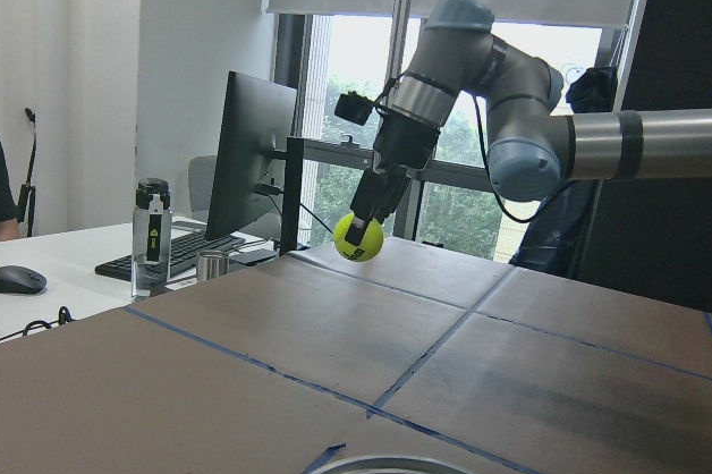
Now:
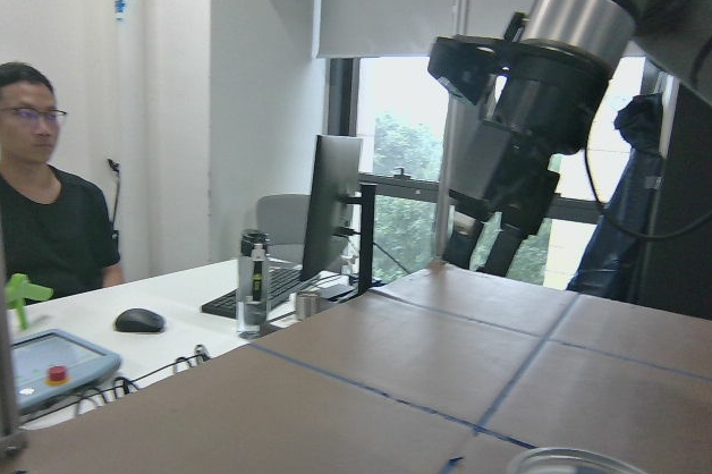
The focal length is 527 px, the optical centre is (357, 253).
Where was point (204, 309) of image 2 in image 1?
[98, 270]
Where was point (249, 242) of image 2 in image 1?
[147, 192]
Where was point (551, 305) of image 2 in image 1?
[483, 277]
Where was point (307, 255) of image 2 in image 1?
[215, 212]
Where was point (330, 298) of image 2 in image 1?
[247, 263]
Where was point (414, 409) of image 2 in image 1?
[301, 386]
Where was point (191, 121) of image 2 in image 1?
[116, 69]
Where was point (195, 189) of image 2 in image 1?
[120, 145]
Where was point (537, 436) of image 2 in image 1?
[440, 418]
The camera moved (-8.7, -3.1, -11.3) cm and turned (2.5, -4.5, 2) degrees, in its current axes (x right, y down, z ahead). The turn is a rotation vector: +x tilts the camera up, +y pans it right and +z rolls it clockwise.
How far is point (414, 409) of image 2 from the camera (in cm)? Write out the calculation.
Same point in image 1: (301, 386)
Lens distortion: small
Without the rotation = (301, 386) rotated by (-2.5, 4.5, -2) degrees = (347, 411)
Parallax in x = 347 - 414 = -67 px
Pixels from centre = 347 - 357 = -10 px
Depth = (focal length * move right - pixels from centre * move ahead) / parallax = (527 * (-8.7) - (-10) * (-11.3)) / (-67) = (-4584.9 - 113) / (-67) = -4697.9 / (-67) = 70.1 cm
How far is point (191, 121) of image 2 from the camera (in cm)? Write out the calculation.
Same point in image 1: (116, 69)
Lens distortion: small
Without the rotation = (116, 69) rotated by (-2.5, 4.5, -2) degrees = (162, 107)
Parallax in x = 162 - 191 = -29 px
Pixels from centre = 162 - 357 = -195 px
Depth = (focal length * move right - pixels from centre * move ahead) / parallax = (527 * (-8.7) - (-195) * (-11.3)) / (-29) = (-4584.9 - 2203.5) / (-29) = -6788.4 / (-29) = 234.1 cm
